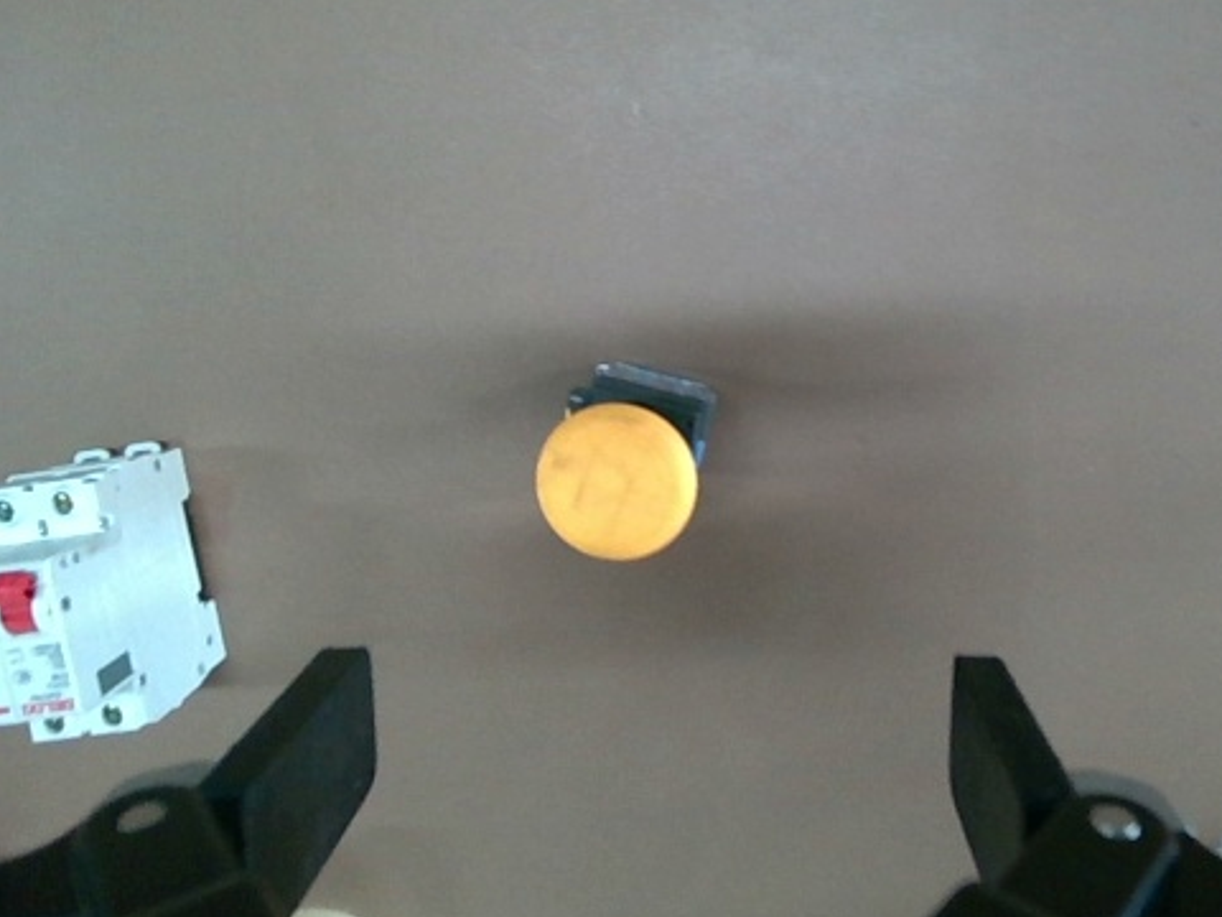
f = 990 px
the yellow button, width 3.8 centimetres
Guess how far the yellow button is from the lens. 23.8 centimetres
